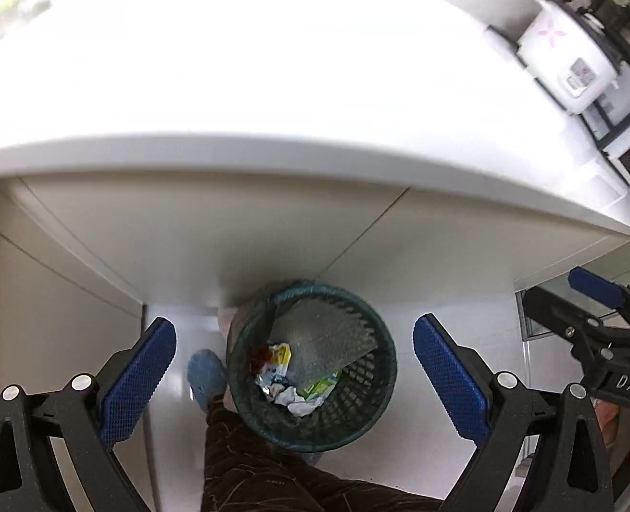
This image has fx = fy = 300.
Input: What's the z-distance of the blue slipper located at (206, 377) from the camera, in m? No need to be exact.
Output: 0.79 m.
Input: What's the distance to the point at (365, 465) from the camera position, in m? No need to be exact.
Output: 0.86 m.
Input: How much farther from the viewer is the grey sheet located at (325, 334) than the point at (129, 103), in m? No need to be exact.
Output: 0.43 m.
Input: Compute the depth of the point at (122, 407) in camera coordinates. Give it in m. No need to be exact.
Output: 0.06 m.
Input: The point at (46, 204) vs the point at (142, 83): how much deeper into the scene is the first, in m? No need to be exact.
Output: 0.07 m.
